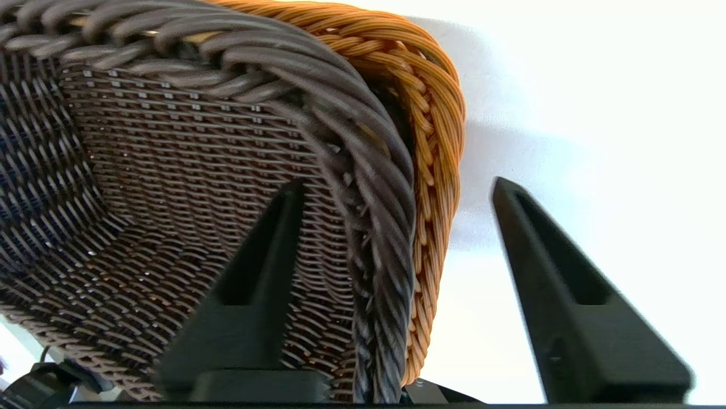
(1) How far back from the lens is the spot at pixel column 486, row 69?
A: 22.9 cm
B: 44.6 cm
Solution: A
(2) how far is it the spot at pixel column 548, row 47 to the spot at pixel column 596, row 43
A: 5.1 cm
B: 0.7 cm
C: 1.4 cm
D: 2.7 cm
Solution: D
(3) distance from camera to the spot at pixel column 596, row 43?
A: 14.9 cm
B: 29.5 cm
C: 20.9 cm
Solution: C
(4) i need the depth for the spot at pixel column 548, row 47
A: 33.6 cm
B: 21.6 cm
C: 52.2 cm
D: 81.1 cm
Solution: B
